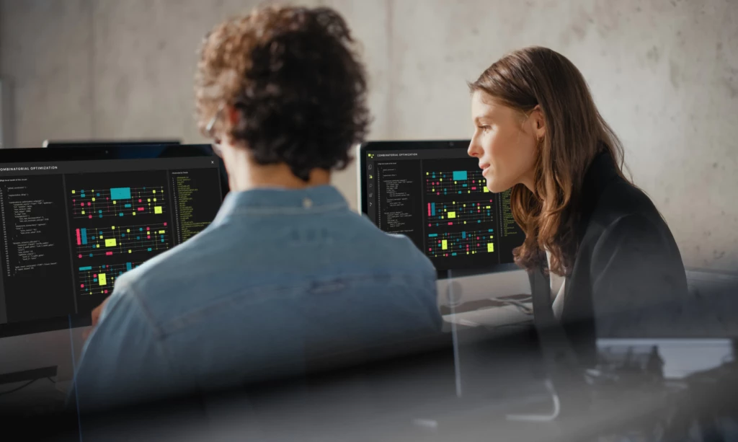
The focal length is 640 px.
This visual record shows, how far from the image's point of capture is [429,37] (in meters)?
2.83

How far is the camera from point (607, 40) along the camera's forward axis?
2066 mm

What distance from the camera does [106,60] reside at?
169 inches

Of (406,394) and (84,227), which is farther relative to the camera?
(84,227)

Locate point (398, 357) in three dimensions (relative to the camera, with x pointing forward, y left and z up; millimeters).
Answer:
(344, -16, -74)

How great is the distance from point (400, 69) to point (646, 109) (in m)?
1.32

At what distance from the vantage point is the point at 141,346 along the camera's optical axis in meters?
0.54

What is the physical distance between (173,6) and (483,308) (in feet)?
12.3

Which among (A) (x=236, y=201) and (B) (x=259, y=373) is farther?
(A) (x=236, y=201)

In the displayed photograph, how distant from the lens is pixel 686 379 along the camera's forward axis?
0.37 meters

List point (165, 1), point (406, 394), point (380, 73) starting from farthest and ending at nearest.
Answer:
point (165, 1) → point (380, 73) → point (406, 394)

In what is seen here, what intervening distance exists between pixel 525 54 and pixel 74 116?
400cm

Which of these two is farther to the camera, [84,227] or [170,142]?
[170,142]

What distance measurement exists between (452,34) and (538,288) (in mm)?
1731

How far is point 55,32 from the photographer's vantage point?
14.4 feet

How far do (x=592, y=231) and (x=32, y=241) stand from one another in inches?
39.2

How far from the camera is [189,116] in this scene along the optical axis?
14.0ft

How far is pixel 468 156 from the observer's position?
160cm

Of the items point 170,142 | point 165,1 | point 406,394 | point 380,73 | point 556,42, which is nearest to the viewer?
point 406,394

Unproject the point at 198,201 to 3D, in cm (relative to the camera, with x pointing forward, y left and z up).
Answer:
(133, 36, 4)

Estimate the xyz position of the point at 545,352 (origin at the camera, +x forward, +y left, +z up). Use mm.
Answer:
(360, -100, -74)

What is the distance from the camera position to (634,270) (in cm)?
85

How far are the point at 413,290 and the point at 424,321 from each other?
182mm
